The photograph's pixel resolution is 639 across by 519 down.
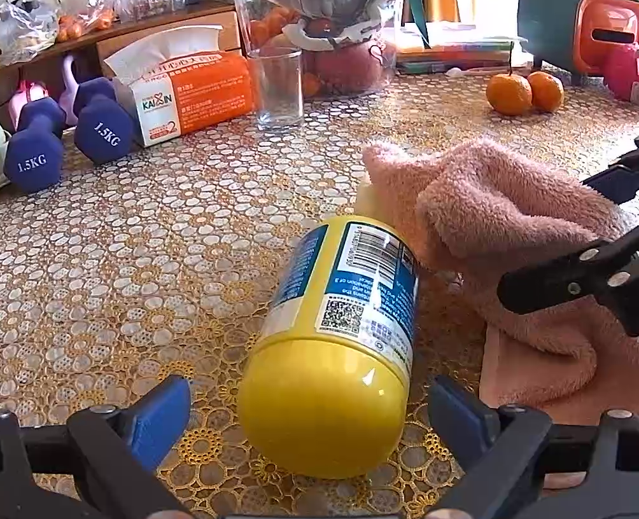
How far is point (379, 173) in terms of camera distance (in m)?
0.23

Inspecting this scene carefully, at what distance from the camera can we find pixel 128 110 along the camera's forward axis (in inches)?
17.29

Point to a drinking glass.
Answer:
(279,87)

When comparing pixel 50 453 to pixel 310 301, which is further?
pixel 310 301

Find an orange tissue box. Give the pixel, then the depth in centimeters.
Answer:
(188,93), 44.5 centimeters

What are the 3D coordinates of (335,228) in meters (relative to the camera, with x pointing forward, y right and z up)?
(0.204, 0.007, 0.013)

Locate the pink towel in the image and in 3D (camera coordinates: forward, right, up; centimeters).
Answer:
(519, 252), at (18.4, 8.2, 0.3)

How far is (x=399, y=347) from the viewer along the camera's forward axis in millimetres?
166

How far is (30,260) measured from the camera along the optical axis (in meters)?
0.31

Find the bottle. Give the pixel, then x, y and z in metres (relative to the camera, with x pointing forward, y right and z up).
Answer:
(340,341), at (0.154, 0.007, -0.027)

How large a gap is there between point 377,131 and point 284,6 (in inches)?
7.19

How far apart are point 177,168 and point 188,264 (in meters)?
0.15

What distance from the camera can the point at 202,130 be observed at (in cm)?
47.9

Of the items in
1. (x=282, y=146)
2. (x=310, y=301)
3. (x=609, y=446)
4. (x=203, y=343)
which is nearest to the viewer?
(x=609, y=446)

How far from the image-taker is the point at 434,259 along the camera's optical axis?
0.682 ft

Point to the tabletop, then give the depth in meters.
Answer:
[73, 290], 0.278 meters

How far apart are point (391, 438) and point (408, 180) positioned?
11.8 centimetres

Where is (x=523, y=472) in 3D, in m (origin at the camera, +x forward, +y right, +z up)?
(0.070, 0.035, -0.036)

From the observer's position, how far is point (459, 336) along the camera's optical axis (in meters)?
0.23

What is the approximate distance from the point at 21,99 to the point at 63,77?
16.4 centimetres

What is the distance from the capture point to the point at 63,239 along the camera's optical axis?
329 millimetres

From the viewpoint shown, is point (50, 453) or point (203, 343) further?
point (203, 343)
